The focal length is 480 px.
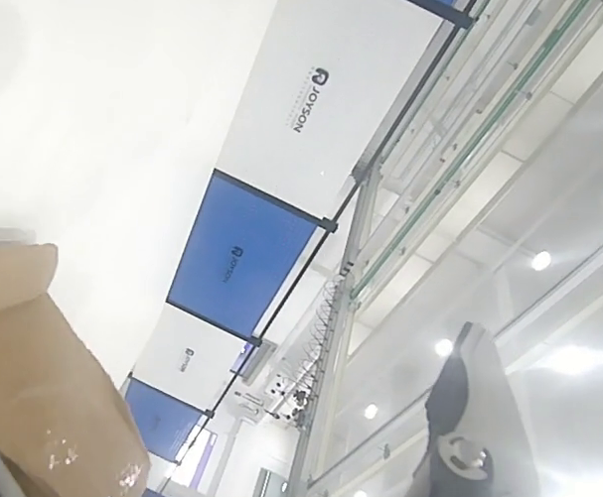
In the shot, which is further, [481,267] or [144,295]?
[481,267]

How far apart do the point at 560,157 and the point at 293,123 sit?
3687 millimetres

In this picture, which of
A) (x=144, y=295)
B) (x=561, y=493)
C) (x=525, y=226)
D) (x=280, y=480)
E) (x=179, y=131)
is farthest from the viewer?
(x=280, y=480)

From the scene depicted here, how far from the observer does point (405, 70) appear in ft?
9.799

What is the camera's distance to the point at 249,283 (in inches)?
154.24

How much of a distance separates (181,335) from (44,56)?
4.417 m

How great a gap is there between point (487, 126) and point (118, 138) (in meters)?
6.107

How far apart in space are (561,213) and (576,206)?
0.163m

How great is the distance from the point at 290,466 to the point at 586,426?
12.611ft

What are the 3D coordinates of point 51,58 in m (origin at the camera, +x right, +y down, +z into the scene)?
(-0.072, -0.056, 0.133)

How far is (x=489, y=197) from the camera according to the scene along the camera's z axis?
6.311 m

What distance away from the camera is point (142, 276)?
434 millimetres

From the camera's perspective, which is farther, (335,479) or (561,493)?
(335,479)

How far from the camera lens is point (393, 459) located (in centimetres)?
614.5

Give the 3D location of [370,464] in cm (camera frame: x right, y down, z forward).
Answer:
(90.2, 277.6, 606.8)

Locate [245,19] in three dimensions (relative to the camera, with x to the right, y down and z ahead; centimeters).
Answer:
(-4.1, -16.8, 36.5)

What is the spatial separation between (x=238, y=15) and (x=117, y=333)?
298 mm

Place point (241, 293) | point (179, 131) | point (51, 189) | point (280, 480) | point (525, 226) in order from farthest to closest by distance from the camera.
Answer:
point (280, 480) > point (525, 226) > point (241, 293) > point (179, 131) > point (51, 189)

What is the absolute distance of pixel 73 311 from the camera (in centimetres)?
26.1

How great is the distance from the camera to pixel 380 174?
6.697 metres

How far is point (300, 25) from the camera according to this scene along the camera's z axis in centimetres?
294.0

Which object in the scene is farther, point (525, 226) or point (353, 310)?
point (353, 310)

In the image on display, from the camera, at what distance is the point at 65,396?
12.5 cm
